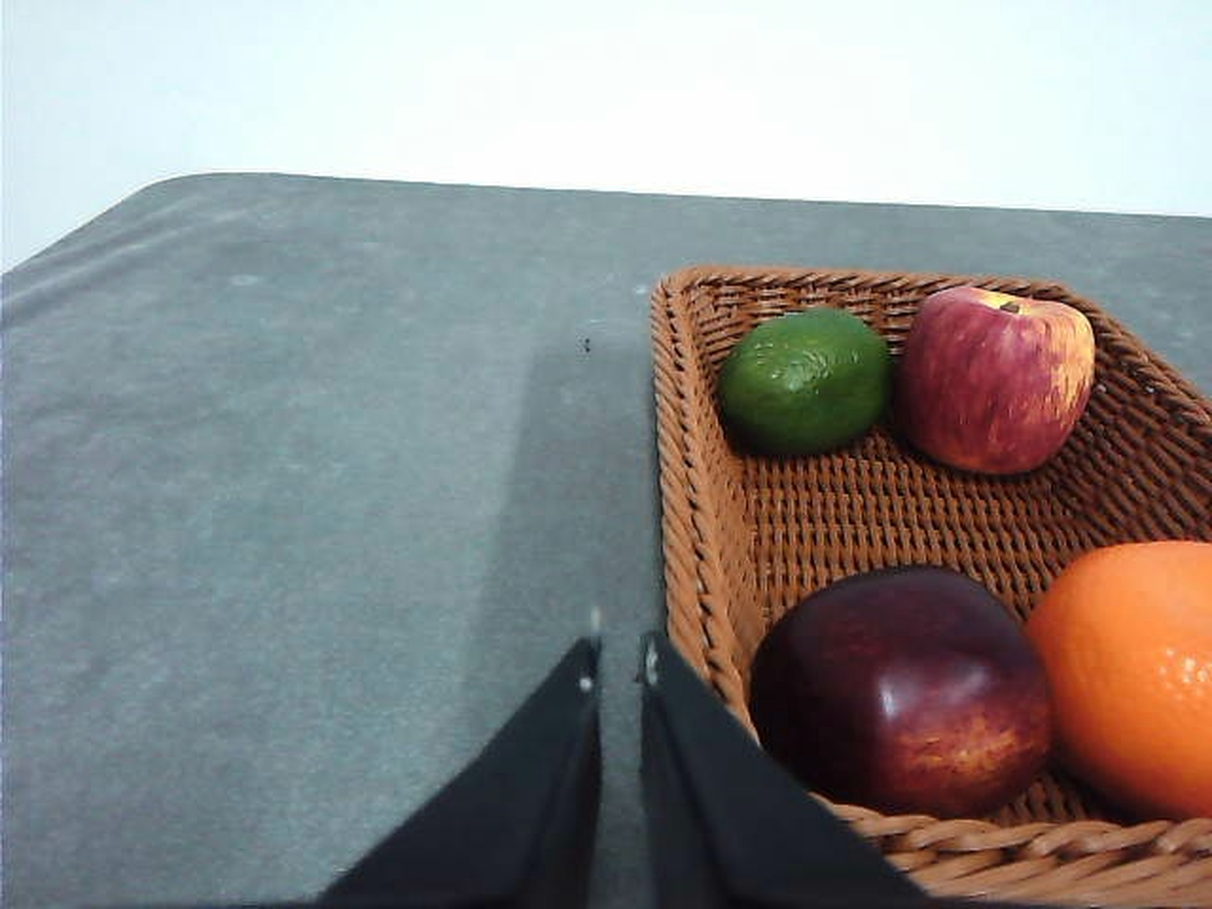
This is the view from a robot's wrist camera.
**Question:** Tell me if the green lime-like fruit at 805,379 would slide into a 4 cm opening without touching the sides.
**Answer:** No.

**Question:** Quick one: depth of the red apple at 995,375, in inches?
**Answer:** 12.5 in.

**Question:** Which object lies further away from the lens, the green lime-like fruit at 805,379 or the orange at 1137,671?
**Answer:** The green lime-like fruit.

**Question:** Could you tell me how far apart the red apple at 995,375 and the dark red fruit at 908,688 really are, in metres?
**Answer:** 0.170 m.

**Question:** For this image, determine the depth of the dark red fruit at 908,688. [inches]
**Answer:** 7.4 in.

